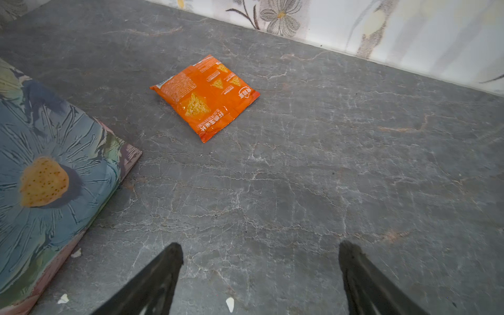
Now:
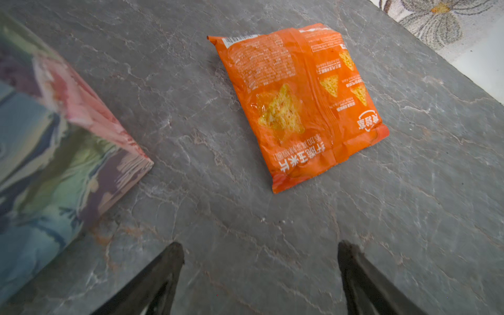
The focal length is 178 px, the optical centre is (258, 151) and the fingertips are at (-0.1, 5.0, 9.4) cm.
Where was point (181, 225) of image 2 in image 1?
[163, 170]
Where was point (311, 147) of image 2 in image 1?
[216, 116]
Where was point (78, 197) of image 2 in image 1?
[116, 157]
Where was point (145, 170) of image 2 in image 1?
[139, 154]
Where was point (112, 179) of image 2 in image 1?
[126, 154]
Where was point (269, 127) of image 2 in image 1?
[191, 115]
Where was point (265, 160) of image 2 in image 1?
[194, 130]
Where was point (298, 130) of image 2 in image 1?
[208, 111]
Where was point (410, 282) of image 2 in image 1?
[280, 154]
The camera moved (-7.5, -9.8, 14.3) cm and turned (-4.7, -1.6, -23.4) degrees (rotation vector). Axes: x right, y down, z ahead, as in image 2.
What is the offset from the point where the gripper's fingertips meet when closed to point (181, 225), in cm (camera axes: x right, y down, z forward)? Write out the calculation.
In image 1: (163, 170)
Lens distortion: small
Without the rotation = (163, 170) rotated by (4.7, 1.6, 23.4) degrees = (172, 118)
Shift in y = 118 - 225 = -107 px
Pixels from centre = 118 - 151 = -33 px
Depth = (focal length * move down - pixels from centre * move ahead) / shift = (178 * (-9.8) - (-33) * 14.3) / (-107) = (-1744.4 - (-471.9)) / (-107) = -1272.5 / (-107) = 11.9 cm
Right of the camera ≈ -5.1 cm
Down from the camera ≈ 4.6 cm
From the fingertips = (right, down, depth) - fingertips = (-5.1, 4.6, 11.9) - (-0.1, 5.0, 9.4) = (-5.0, -0.4, 2.5) cm
Between the fingers? no
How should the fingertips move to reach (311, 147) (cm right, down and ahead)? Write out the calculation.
In image 1: (216, 116)
Lens distortion: small
Without the rotation = (216, 116) rotated by (4.7, 1.6, 23.4) degrees = (241, 88)
Shift in x = 241 - 311 = -70 px
Pixels from centre = 241 - 258 = -17 px
Depth = (focal length * move right - pixels from centre * move ahead) / shift = (178 * (-7.5) - (-17) * 14.3) / (-70) = (-1335 - (-243.1)) / (-70) = -1091.9 / (-70) = 15.6 cm
Right of the camera = (x - centre x) * depth / focal length = (311 - 258) * 15.6 / 178 = 4.6 cm
Down from the camera = (y - centre y) * depth / focal length = (147 - 151) * 15.6 / 178 = -0.4 cm
From the fingertips = (right, down, depth) - fingertips = (4.6, -0.4, 15.6) - (-0.1, 5.0, 9.4) = (4.7, -5.4, 6.2) cm
Between the fingers? no
